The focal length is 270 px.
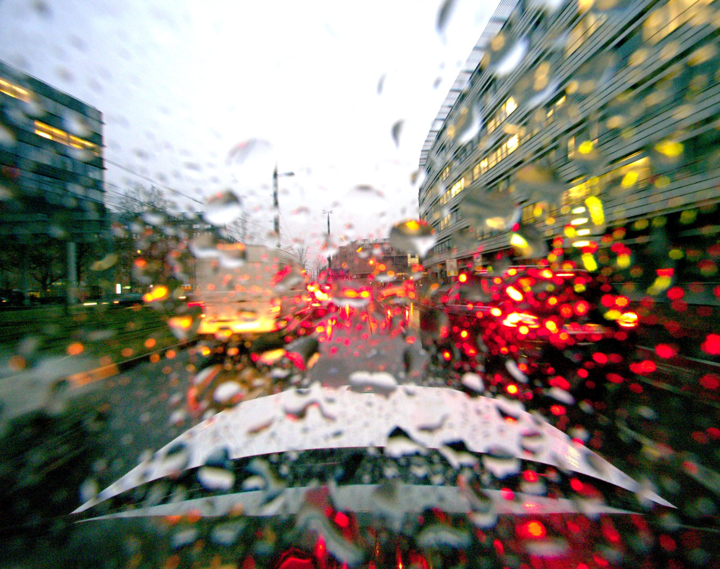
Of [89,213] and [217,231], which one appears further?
[89,213]

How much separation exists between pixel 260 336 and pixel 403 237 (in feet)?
170

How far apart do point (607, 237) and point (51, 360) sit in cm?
1826

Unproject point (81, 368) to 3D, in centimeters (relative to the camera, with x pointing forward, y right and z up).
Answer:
(230, -243, -72)

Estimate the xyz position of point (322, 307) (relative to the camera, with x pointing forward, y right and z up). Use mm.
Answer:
(14139, -2237, -1272)

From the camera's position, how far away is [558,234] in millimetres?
13947

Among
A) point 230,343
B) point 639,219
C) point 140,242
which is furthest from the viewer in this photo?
point 140,242

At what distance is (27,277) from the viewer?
37.2 m

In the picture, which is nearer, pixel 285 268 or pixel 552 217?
pixel 285 268

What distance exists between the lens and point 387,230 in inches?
2197

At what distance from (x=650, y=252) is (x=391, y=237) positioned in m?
45.0

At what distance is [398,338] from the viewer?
55.5 metres

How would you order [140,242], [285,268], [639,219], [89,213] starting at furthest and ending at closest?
[140,242]
[89,213]
[639,219]
[285,268]

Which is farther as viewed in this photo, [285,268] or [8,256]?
[8,256]

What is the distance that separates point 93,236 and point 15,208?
21139 mm

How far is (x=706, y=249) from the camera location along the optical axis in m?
12.3

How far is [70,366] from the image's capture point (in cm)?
230

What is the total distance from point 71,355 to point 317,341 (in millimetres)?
11828

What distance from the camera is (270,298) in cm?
615

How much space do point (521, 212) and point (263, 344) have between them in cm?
1464

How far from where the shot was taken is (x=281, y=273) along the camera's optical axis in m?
6.62

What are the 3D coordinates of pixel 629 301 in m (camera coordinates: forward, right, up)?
(14.45, 14.20, -1.01)

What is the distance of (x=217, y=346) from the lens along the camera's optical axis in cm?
598
